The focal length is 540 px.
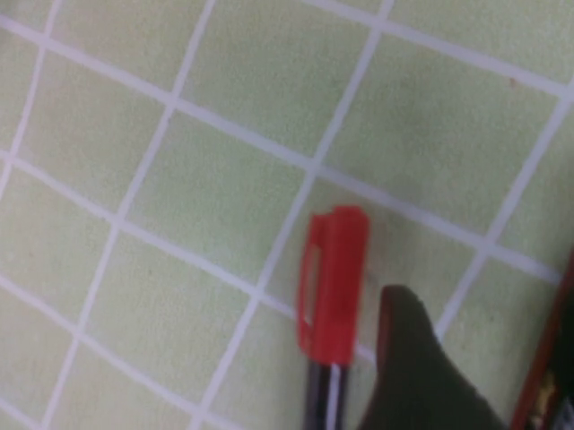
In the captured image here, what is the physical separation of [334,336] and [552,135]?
0.074m

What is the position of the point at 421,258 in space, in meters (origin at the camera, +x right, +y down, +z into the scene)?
(0.038, 0.010, 0.144)

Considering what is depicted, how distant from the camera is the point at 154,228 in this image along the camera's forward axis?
169 mm

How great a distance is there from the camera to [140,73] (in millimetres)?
168

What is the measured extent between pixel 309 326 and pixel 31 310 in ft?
0.323

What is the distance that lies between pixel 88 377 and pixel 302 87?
0.384ft

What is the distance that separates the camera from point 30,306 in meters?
0.186

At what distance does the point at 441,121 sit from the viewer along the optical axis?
14.1cm

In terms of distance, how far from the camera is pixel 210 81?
0.160m

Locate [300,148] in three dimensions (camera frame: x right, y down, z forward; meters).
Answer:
(0.006, -0.021, 0.153)

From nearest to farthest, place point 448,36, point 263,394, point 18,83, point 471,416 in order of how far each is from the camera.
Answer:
point 471,416, point 448,36, point 263,394, point 18,83

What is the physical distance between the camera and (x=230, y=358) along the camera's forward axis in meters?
0.164

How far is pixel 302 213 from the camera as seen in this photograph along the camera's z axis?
6.05 inches

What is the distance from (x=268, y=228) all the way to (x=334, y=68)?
0.159 feet

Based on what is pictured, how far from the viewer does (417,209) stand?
0.472 feet

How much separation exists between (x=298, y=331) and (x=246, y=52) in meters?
0.082

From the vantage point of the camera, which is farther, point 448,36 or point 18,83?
point 18,83

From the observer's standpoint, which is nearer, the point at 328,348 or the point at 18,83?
the point at 328,348

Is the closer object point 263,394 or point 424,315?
point 424,315

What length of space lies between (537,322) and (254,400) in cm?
8.1

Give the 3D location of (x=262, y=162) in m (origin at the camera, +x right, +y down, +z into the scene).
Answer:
(-0.005, -0.017, 0.157)

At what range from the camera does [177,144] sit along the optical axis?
0.165m

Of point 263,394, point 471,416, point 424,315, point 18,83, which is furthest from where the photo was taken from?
point 18,83
